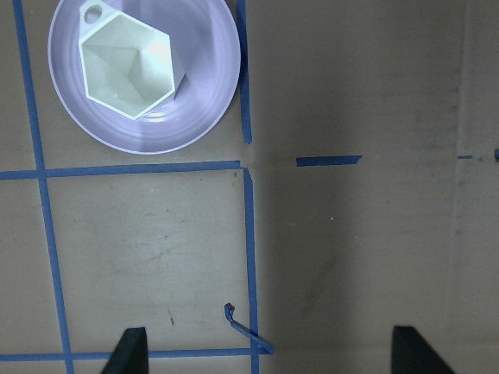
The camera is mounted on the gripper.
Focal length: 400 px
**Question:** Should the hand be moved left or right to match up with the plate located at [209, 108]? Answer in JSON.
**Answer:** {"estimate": "left"}

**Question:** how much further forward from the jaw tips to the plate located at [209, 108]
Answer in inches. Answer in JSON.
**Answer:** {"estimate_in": 11.3}

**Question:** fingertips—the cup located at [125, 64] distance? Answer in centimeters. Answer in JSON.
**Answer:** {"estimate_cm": 35.5}

